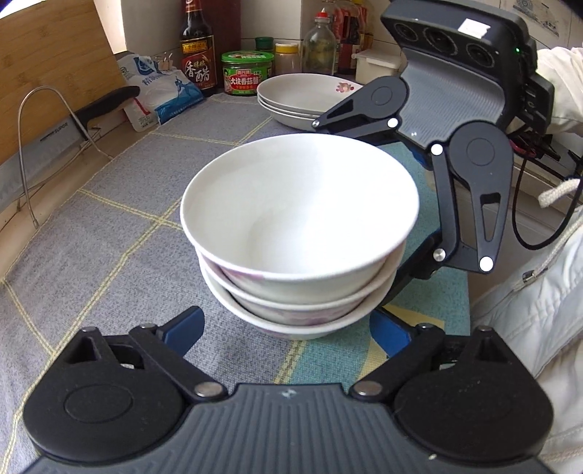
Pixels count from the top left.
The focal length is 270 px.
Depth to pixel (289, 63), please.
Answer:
47.7 cm
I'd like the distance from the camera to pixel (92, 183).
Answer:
27.3 cm
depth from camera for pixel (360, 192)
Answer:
15.0 cm
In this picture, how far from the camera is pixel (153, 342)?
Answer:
8.1 cm
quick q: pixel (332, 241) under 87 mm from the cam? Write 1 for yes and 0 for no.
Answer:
0
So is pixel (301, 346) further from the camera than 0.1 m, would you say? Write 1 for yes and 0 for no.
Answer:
1
